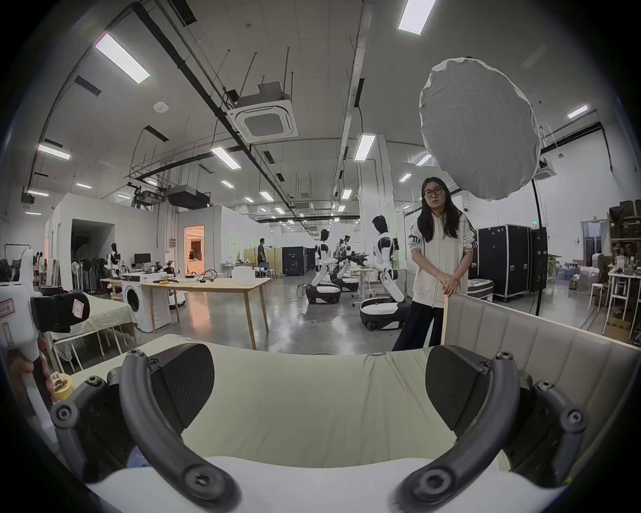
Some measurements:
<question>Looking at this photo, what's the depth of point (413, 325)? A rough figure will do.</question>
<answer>Estimated at 118 centimetres.</answer>
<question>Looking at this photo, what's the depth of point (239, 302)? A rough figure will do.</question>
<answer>Estimated at 414 centimetres.</answer>
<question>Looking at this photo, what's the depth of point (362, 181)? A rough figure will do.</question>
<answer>Estimated at 590 centimetres.</answer>
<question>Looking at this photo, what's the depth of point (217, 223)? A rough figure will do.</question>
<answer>Estimated at 648 centimetres.</answer>
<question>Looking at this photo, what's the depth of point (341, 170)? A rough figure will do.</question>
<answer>Estimated at 681 centimetres.</answer>
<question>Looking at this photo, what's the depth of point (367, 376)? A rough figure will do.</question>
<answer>Estimated at 78 centimetres.</answer>
